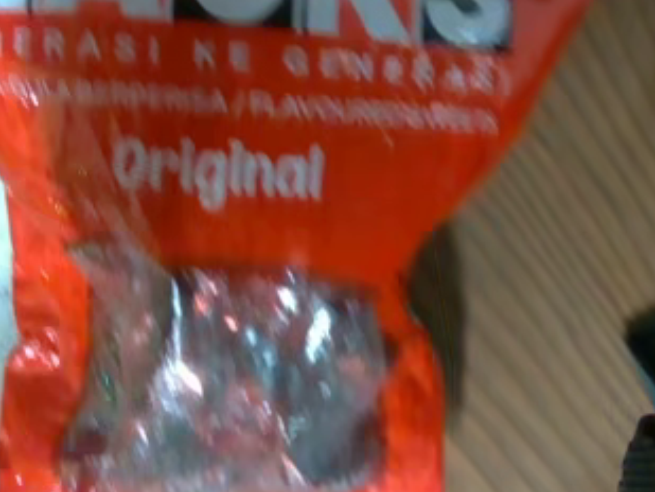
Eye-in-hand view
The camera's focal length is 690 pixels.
Relative to the camera, the point at 253,342 sits at a depth of 11.4 centimetres.
The vector from the point at 253,342 to the point at 232,22 has a length of 5.1 centimetres.
The distance of the point at 274,323 from the point at 530,488 is about 14.1 centimetres.
The z-distance from the camera to the point at 206,198 is 9.8 centimetres.
When the point at 128,357 and the point at 530,488 are compared by camera distance, the farther is the point at 530,488.
distance from the point at 206,198 to the point at 369,71 is roughly 3.0 centimetres
Seen from the camera, the point at 232,22 lies at a depth of 9.3 centimetres.
